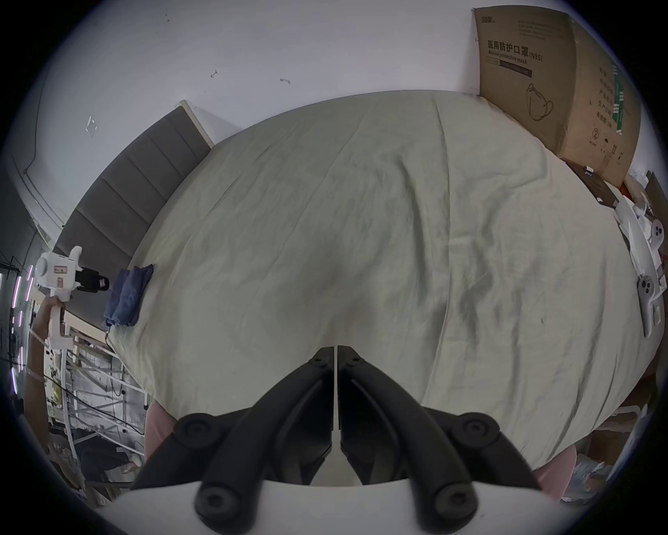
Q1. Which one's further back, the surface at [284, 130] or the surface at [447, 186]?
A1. The surface at [284, 130].

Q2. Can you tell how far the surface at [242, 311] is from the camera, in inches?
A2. ~9.4 in.

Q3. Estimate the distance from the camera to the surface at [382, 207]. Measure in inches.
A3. ~10.4 in.

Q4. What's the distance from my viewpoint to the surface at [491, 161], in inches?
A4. ~10.4 in.

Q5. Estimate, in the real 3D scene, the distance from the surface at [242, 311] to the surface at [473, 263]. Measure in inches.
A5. ~11.5 in.

